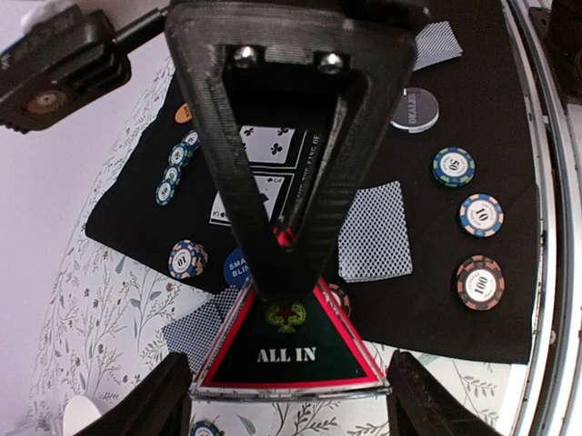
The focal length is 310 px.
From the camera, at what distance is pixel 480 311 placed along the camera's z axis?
208mm

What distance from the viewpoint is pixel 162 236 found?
15.35 inches

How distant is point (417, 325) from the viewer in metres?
0.226

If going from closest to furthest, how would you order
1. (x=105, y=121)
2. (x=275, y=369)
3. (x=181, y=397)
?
(x=181, y=397)
(x=275, y=369)
(x=105, y=121)

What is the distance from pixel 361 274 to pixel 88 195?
0.559 metres

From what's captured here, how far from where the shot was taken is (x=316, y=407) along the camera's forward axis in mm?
233

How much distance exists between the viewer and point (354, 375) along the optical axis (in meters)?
0.086

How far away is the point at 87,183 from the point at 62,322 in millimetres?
278

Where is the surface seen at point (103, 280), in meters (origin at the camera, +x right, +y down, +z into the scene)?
(-0.289, 0.104, 0.418)

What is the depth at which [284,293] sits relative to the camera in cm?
8.9

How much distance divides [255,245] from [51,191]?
0.589 meters

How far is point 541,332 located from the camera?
185 mm

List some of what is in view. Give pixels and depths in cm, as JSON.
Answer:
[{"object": "chips", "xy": [481, 213], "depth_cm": 23.2}]

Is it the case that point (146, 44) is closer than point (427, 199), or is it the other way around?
point (427, 199)

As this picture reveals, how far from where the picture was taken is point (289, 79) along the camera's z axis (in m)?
0.078

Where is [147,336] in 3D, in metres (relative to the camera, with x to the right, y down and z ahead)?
(-0.175, 0.153, 0.338)

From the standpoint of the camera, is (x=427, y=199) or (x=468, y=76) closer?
(x=427, y=199)

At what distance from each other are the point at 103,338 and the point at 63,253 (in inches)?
9.60
